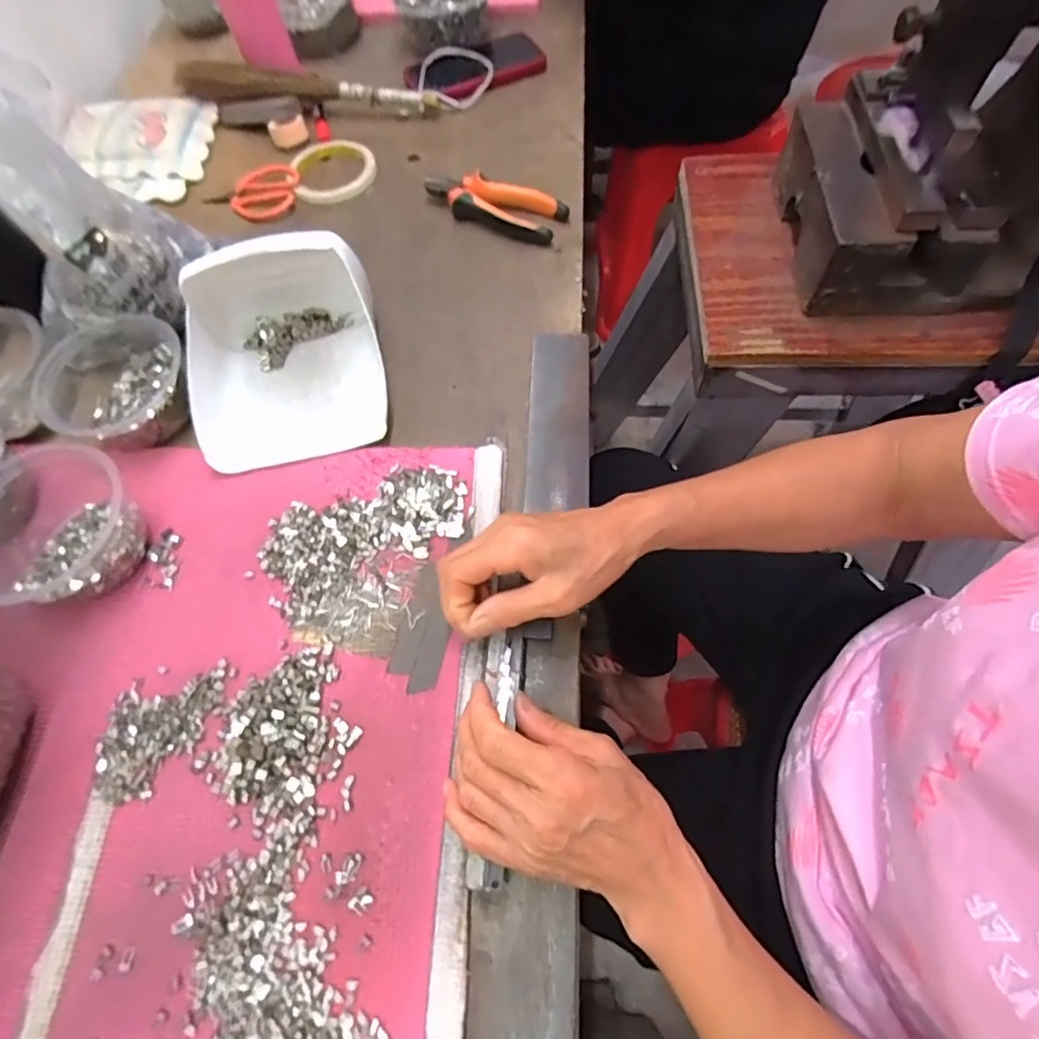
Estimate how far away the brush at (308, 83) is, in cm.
65.6
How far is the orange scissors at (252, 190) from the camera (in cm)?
60.6
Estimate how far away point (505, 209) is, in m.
0.555
